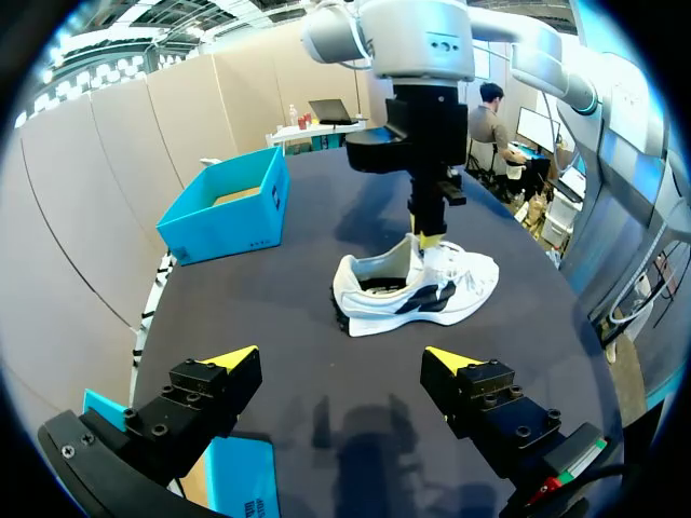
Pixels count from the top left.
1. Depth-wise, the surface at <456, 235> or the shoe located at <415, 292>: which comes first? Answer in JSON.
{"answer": "shoe located at <415, 292>"}
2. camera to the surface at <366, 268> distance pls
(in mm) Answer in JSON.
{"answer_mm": 340}
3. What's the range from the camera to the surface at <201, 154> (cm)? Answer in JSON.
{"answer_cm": 201.8}
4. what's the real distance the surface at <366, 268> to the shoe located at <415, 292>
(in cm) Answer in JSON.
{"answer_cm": 8.5}
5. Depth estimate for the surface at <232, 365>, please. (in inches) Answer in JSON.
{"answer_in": 3.2}
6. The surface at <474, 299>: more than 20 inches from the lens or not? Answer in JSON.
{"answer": false}
